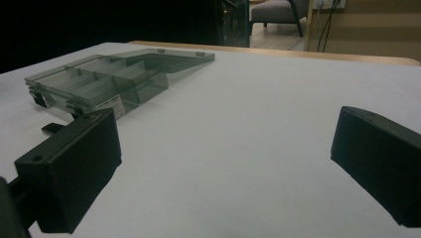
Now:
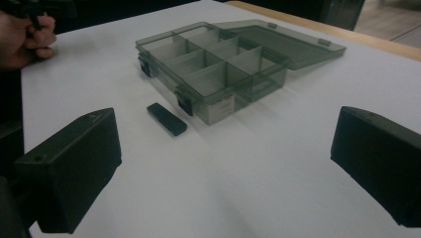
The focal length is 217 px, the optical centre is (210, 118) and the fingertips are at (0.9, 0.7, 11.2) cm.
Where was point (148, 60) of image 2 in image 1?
[39, 91]
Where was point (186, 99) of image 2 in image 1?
[77, 109]
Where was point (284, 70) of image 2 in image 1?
[163, 74]
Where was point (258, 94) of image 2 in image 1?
[146, 96]
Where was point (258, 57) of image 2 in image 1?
[143, 70]
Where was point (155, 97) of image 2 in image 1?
[51, 120]
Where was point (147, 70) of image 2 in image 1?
[41, 101]
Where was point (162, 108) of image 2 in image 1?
[57, 125]
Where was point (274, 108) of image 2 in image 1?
[162, 103]
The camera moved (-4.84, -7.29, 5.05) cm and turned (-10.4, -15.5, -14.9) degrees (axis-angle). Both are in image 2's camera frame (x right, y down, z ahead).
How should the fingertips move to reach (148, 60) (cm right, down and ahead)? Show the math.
Match in image 1: (39, 91)
Lens distortion: small
Corrected for the turn = (39, 91) rotated by (10.4, 15.5, 14.9) degrees = (128, 25)
Disparity in y = 25 − 60 = -35 px
Pixels from centre = 25 − 118 = -93 px
Depth = (focal length × move down − pixels from centre × move ahead) ÷ disparity = (217 × (-7.29) − (-93) × 5.05) ÷ (-35) = (-1581.93 − (-469.65)) ÷ (-35) = -1112.28 ÷ (-35) = 31.8 cm
Right of the camera = (x − centre x) × depth ÷ focal length = (148 − 210) × 31.8 ÷ 217 = -9.1 cm
Down from the camera = (y − centre y) × depth ÷ focal length = (60 − 118) × 31.8 ÷ 217 = -8.5 cm
From the fingertips = (right, down, depth) − fingertips = (-9.1, -8.5, 31.8) − (0.9, 0.7, 11.2) = (-10.0, -9.2, 20.6) cm
Between the fingers? no
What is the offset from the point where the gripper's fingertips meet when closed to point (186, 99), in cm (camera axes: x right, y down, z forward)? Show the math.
Match in image 1: (77, 109)
Lens distortion: small
Corrected for the turn = (77, 109) rotated by (10.4, 15.5, 14.9) degrees = (155, 48)
Disparity in y = 48 − 99 = -51 px
Pixels from centre = 48 − 118 = -70 px
Depth = (focal length × move down − pixels from centre × move ahead) ÷ disparity = (217 × (-7.29) − (-70) × 5.05) ÷ (-51) = (-1581.93 − (-353.5)) ÷ (-51) = -1228.43 ÷ (-51) = 24.1 cm
Right of the camera = (x − centre x) × depth ÷ focal length = (186 − 210) × 24.1 ÷ 217 = -2.7 cm
Down from the camera = (y − centre y) × depth ÷ focal length = (99 − 118) × 24.1 ÷ 217 = -2.1 cm
From the fingertips = (right, down, depth) − fingertips = (-2.7, -2.1, 24.1) − (0.9, 0.7, 11.2) = (-3.6, -2.8, 12.9) cm
Between the fingers? no
